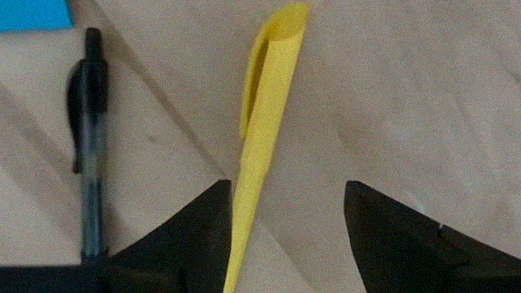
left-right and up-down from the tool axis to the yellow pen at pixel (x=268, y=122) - Left 0.5 cm, then up 1.3 cm.
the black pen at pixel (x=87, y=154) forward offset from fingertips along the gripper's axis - 2.7 cm.
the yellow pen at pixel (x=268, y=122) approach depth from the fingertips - 2.9 cm.
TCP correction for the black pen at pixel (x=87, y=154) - Left 7.5 cm, then up 0.1 cm.
